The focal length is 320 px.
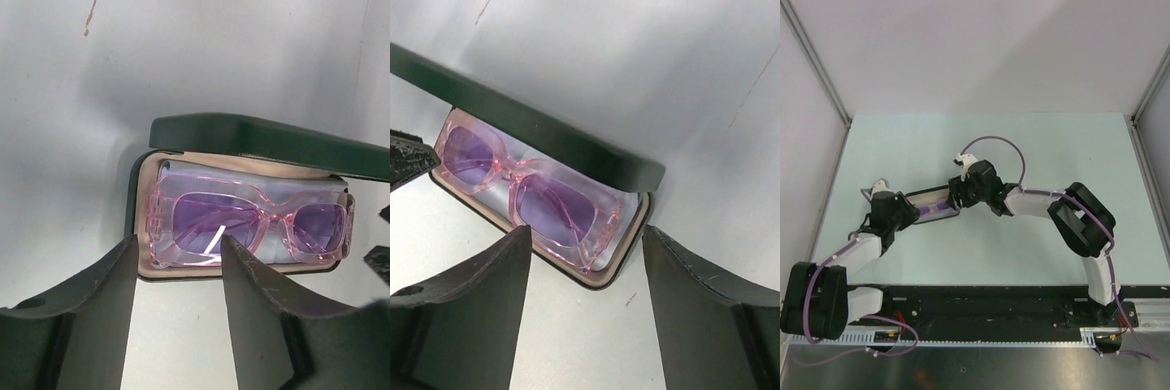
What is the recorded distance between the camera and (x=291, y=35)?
0.718 feet

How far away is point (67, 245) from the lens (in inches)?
6.10

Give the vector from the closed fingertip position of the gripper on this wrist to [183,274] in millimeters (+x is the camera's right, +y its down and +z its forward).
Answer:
(2, 25, 26)

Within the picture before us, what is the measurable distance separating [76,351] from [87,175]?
108mm

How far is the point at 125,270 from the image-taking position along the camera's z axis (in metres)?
0.113

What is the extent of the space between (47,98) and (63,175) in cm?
3.7

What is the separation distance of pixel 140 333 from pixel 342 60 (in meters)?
0.241

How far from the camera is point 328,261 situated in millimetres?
222

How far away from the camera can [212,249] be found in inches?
7.15

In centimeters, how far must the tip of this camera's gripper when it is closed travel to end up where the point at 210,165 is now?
4.3

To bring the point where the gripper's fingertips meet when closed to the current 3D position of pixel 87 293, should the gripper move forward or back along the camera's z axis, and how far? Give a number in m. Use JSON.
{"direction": "back", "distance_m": 0.069}

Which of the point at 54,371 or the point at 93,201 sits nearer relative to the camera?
the point at 54,371

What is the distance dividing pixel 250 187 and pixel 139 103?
3.02 inches

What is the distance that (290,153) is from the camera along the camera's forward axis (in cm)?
11.0

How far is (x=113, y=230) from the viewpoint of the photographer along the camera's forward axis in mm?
166

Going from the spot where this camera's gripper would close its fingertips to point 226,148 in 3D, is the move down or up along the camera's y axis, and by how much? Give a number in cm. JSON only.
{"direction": "up", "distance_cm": 3.4}

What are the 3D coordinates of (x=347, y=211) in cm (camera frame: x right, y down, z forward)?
(10.3, 1.1, 21.9)

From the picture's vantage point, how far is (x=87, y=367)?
0.231 ft

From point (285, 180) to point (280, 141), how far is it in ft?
0.287

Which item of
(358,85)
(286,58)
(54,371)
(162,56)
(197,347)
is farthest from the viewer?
(358,85)

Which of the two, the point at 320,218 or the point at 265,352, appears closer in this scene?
the point at 265,352

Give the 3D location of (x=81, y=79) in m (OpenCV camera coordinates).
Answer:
(-0.056, -0.057, 0.153)

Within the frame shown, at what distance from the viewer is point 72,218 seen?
155mm

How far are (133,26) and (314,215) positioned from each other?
155 millimetres

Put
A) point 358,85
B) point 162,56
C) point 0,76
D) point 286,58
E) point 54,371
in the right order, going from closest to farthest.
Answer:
point 54,371 < point 0,76 < point 162,56 < point 286,58 < point 358,85

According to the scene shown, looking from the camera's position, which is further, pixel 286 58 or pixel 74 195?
pixel 286 58

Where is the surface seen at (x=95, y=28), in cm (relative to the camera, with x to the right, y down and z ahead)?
(-4.9, -8.2, 15.5)
